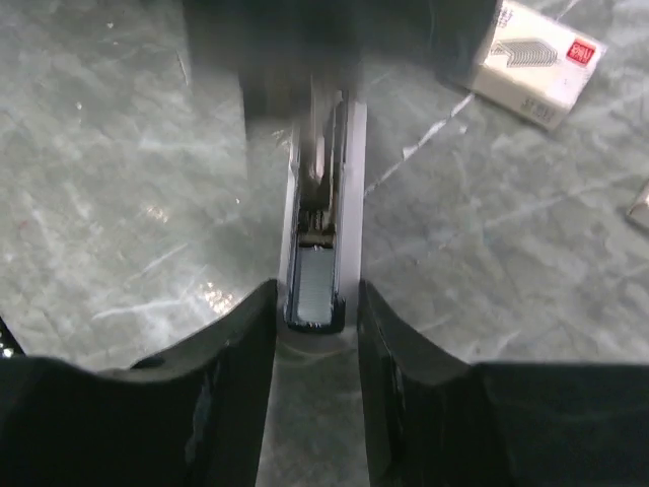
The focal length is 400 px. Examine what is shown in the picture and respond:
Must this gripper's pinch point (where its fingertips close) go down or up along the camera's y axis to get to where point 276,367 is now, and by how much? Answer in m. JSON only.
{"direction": "down", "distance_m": 0.029}

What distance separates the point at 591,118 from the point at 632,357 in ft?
0.304

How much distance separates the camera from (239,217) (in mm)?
164

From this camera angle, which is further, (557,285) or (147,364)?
(557,285)

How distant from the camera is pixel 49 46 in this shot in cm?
19.3

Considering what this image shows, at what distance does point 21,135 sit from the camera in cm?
18.3

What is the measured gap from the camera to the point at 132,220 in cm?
16.9

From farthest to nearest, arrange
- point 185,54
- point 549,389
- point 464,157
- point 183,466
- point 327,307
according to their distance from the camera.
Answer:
1. point 185,54
2. point 464,157
3. point 327,307
4. point 183,466
5. point 549,389

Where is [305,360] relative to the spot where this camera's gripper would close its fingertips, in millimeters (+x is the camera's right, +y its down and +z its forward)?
(-5, 26, 1)

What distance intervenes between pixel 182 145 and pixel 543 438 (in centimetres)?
17.5

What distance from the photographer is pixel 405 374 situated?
6.4cm

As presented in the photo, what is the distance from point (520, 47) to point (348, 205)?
9.1 centimetres

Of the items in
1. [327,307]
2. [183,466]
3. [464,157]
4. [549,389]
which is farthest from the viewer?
[464,157]

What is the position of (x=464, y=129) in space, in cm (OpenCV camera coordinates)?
(5.4, -4.6, 16.3)

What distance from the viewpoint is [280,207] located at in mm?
163

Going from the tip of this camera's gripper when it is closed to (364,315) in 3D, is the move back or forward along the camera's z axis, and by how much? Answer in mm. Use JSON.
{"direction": "back", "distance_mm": 34}

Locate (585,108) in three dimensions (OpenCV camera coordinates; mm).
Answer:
(103, -54, 160)

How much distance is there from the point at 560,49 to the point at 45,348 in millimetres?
234

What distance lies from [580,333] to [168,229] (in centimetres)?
16.4

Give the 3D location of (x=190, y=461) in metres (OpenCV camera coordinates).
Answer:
(-0.023, 0.036, 0.064)

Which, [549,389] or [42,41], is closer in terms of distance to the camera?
[549,389]

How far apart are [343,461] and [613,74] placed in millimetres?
185

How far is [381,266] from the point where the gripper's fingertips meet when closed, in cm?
2.7

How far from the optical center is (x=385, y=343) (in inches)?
3.46

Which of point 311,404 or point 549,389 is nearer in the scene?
point 549,389

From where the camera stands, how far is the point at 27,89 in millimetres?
188

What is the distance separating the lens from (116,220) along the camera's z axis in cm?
16.9
